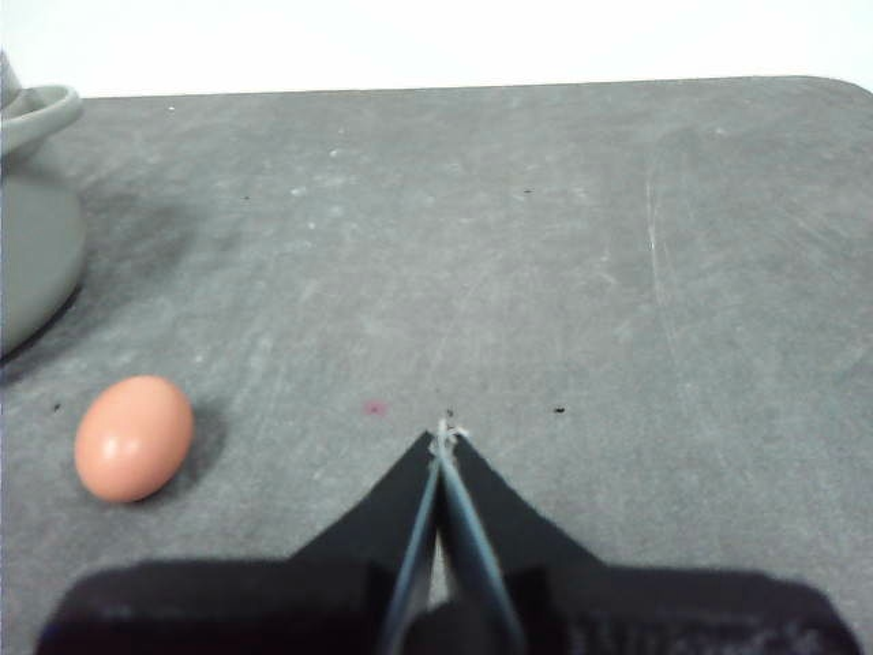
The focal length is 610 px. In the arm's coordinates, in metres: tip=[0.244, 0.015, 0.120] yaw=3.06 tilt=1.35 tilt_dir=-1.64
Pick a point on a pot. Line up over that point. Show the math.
Pot: at (29, 232)
Spot straight below the gripper: below the image
Offset right in the image ≈ -0.216 m
Offset up in the image ≈ 0.192 m
Image right, in the arm's axes = (cos(yaw), sin(yaw)) = (cos(3.06), sin(3.06)) = (-0.997, 0.082)
Image up, in the arm's axes = (-sin(yaw), cos(yaw)) = (-0.082, -0.997)
Move = offset right × image right + offset up × image up = -0.216 × (-0.997, 0.082) + 0.192 × (-0.082, -0.997) = (0.200, -0.209) m
Target = tip + move = (0.244, 0.015) + (0.200, -0.209) = (0.444, -0.194) m
Length of the move = √(0.200² + (-0.209)²) = 0.289 m
Lined up before the move (within 0.02 m)? 0.289 ≥ 0.02, so no
